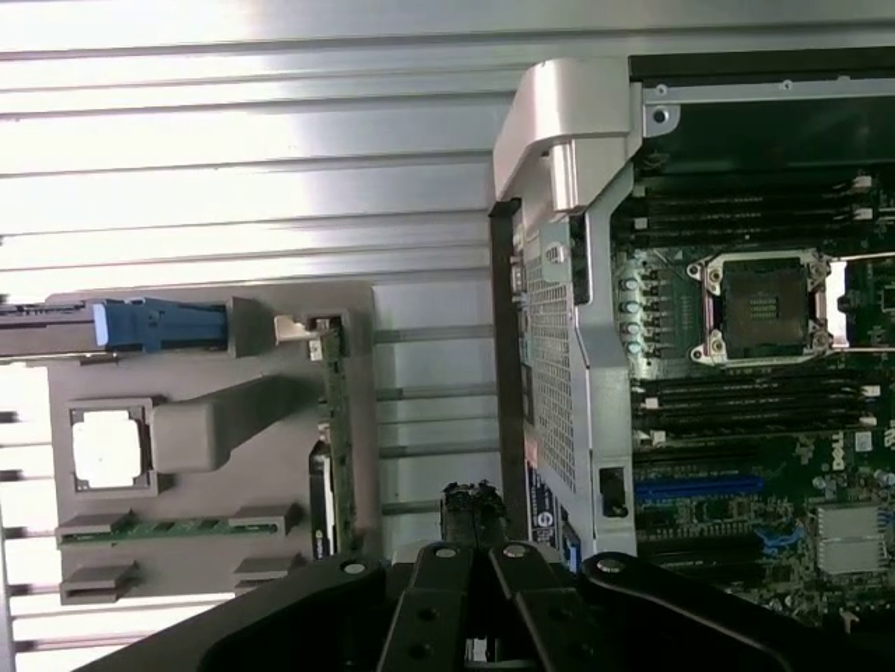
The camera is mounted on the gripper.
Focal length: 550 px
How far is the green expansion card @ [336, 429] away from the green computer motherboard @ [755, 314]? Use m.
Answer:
0.281 meters.
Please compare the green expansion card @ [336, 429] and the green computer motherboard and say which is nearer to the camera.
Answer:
The green expansion card.
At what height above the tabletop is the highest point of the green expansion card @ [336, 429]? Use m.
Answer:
0.078 meters.
